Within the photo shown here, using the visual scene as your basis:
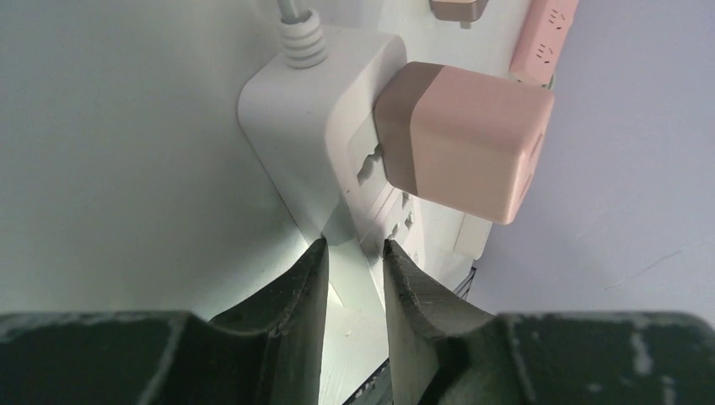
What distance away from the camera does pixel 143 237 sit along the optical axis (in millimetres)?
90

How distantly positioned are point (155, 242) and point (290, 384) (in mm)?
54

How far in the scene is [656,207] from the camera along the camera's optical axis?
0.610 metres

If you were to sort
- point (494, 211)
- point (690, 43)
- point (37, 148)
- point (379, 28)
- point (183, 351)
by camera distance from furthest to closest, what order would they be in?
point (690, 43), point (379, 28), point (494, 211), point (37, 148), point (183, 351)

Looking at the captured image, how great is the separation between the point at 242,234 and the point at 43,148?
61 millimetres

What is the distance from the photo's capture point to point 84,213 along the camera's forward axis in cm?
7.6

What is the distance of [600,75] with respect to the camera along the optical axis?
636 mm

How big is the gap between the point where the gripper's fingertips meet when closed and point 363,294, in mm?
34

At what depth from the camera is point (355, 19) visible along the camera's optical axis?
5.44 inches

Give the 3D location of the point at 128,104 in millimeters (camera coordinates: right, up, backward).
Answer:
(-50, 21, -77)

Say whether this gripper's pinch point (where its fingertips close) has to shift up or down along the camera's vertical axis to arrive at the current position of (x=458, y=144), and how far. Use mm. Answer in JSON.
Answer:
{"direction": "up", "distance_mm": 34}

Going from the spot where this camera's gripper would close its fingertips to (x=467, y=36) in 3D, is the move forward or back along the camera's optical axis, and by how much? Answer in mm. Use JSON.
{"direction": "forward", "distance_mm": 112}

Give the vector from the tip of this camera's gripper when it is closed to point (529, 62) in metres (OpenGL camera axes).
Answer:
(0.196, 0.178, -0.261)

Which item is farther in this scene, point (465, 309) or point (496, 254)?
point (496, 254)

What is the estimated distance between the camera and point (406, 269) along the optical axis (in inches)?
4.22

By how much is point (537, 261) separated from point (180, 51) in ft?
2.433

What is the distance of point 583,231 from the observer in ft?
2.167

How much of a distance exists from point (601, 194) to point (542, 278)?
0.616ft

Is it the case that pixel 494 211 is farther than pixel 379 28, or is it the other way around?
pixel 379 28

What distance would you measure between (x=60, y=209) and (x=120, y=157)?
0.015m

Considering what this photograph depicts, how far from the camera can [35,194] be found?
0.223 ft

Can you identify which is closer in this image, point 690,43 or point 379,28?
point 379,28

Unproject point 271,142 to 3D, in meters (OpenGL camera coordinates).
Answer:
(-0.025, 0.018, -0.104)

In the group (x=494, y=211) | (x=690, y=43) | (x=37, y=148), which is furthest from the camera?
(x=690, y=43)

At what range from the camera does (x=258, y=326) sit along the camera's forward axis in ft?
0.213

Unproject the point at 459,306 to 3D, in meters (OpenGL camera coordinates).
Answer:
(0.022, -0.023, -0.081)

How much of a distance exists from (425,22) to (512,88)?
0.369ft
